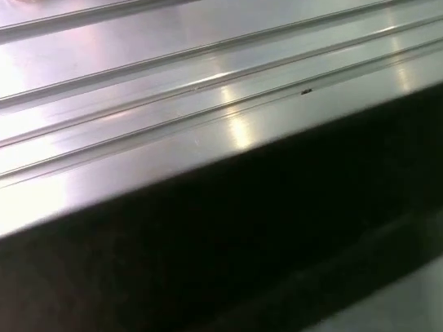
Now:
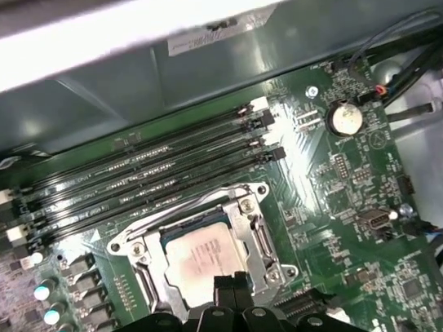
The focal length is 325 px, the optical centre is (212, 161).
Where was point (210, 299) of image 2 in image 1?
out of view
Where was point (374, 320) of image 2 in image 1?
out of view
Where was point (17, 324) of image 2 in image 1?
out of view
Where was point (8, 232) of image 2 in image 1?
out of view
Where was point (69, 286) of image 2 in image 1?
out of view
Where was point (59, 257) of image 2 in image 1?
out of view
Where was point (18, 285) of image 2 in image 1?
out of view
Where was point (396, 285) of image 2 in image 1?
out of view
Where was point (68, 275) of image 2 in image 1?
out of view
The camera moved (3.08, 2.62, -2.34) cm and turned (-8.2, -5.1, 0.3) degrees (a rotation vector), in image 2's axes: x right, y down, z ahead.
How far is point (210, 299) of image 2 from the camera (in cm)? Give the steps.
Match in image 1: out of view, so can't triangulate
Estimated depth ≈ 19.0 cm
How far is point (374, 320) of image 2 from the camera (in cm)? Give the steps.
Match in image 1: out of view, so can't triangulate
Estimated depth ≈ 21.2 cm
